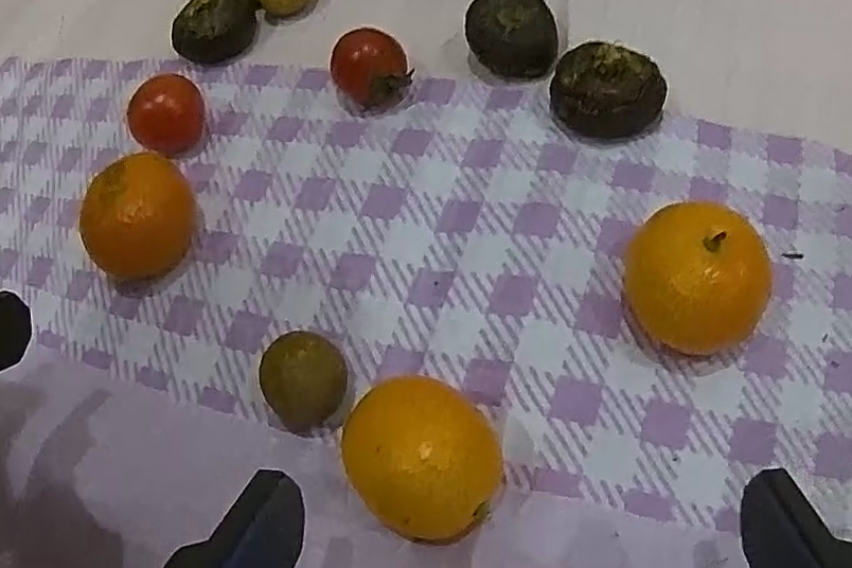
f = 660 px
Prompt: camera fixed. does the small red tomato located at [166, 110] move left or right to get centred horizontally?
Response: Right

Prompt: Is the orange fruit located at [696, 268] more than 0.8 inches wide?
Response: Yes

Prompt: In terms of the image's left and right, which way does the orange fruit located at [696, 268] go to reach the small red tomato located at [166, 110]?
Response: Left

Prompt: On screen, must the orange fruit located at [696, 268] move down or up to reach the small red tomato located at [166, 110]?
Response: Up

